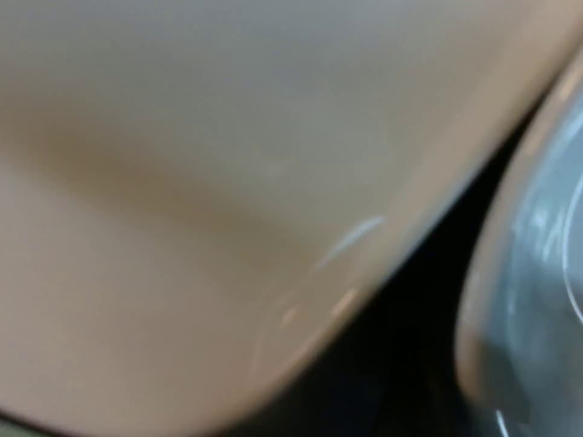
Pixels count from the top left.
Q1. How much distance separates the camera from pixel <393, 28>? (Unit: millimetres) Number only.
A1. 99

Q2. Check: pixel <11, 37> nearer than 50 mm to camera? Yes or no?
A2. no

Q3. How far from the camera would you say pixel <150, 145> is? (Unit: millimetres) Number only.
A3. 101

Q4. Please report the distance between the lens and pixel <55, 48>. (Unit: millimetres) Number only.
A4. 94

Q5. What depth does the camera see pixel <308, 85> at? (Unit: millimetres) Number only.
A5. 100

